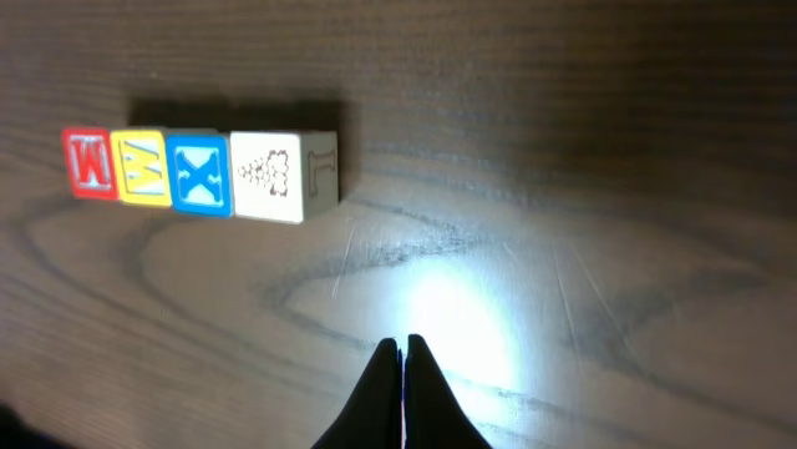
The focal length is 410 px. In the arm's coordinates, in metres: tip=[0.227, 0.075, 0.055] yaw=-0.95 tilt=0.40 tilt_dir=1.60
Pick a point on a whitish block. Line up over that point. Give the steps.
Whitish block: pixel (283, 168)
Spot straight below the gripper: (453, 276)
Offset right in the picture ≈ -0.054 m
Offset up in the picture ≈ 0.043 m
Picture right, in the arm's axes = (cos(yaw), sin(yaw)) = (cos(-0.95), sin(-0.95)) = (0.582, -0.813)
Picture up, in the arm's axes = (-sin(yaw), cos(yaw)) = (0.813, 0.582)
Move = offset right × picture right + offset up × picture up = -0.054 × (0.582, -0.813) + 0.043 × (0.813, 0.582) = (0.004, 0.069) m
Target = tip + move = (0.227, 0.075) + (0.004, 0.069) = (0.231, 0.144) m
Distance to move = √(0.004² + 0.069²) = 0.069 m
Lined up to begin with (within 0.02 m)? 0.069 ≥ 0.02, so no
